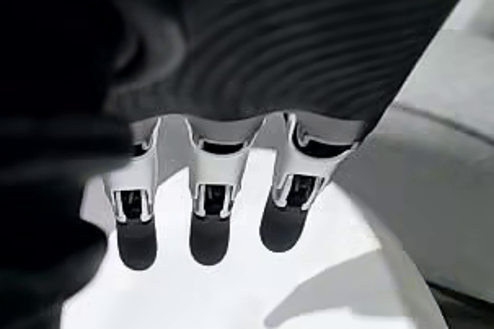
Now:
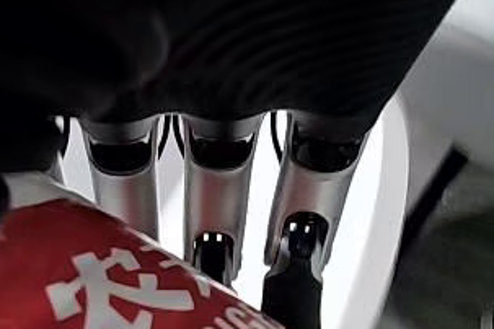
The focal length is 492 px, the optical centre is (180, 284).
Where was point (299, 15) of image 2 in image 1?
on the gripper
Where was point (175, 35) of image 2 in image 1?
on the gripper
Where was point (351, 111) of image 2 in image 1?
on the gripper
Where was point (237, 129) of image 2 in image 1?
on the gripper
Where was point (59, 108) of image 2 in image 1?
on the gripper
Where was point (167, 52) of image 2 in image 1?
on the gripper
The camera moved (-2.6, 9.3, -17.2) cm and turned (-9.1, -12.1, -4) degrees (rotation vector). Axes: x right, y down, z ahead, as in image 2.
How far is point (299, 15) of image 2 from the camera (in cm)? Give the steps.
Same point in image 1: it moves with the camera, so can't triangulate
Estimated depth ≈ 6.2 cm
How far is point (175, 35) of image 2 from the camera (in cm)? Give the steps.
Same point in image 1: it moves with the camera, so can't triangulate
Estimated depth ≈ 6.2 cm
